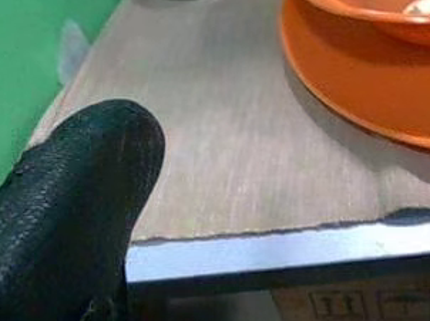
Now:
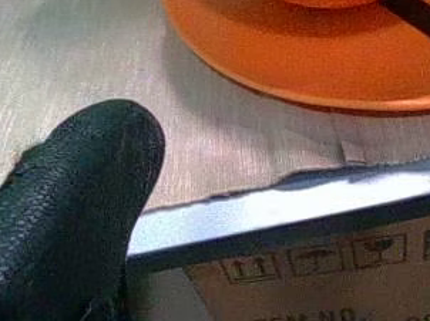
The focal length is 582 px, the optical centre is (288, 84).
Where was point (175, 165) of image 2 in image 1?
[289, 193]
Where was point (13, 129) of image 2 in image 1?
hidden
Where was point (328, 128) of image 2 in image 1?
out of view
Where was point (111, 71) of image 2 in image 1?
[233, 103]
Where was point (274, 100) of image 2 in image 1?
[383, 139]
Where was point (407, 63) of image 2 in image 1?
out of view
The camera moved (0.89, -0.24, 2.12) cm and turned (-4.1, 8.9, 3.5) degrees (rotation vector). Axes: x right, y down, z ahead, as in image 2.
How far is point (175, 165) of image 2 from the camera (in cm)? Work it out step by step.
Match in image 1: (289, 193)
Lens distortion: small
With the camera's turn undone = (289, 193) rotated by (4.1, -8.9, -3.5) degrees = (204, 154)
Disparity in x = 204 - 175 = 29 px
Pixels from centre = 204 - 288 = -84 px
Depth = (focal length * move right - pixels from centre * move ahead) / disparity = (582 * 0.89 - (-84) * 2.12) / 29 = (517.98 - (-178.08)) / 29 = 696.06 / 29 = 24.0 cm
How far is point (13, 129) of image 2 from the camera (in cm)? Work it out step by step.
Match in image 1: hidden, so can't triangulate
Depth by eye: about 27.1 cm
